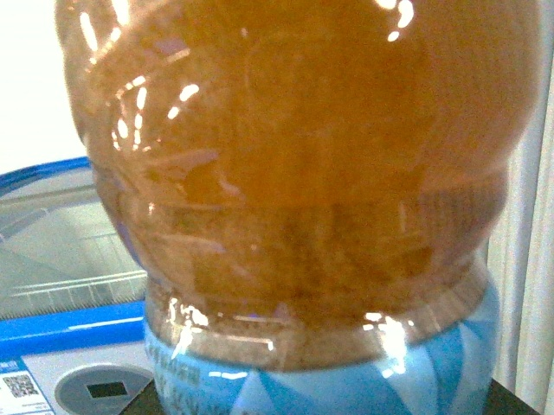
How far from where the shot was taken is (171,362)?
0.10 meters

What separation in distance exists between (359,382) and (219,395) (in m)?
0.04

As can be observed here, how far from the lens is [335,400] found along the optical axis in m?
0.08

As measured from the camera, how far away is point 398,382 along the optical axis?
87 mm

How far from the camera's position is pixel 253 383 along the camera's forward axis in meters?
0.09

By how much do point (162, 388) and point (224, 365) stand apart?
0.058 feet

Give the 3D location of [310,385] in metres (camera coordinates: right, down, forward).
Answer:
(0.008, 0.043, 0.085)

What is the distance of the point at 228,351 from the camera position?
0.11 metres

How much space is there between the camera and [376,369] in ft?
0.30

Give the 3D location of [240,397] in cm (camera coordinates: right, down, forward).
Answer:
(-0.9, 4.5, 8.3)

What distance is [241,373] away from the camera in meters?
0.09

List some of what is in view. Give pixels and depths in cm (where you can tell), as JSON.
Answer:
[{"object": "drink bottle", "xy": [303, 172]}, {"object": "light blue label", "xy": [346, 380], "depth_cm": 8.7}]

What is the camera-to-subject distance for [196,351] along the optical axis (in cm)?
11.3
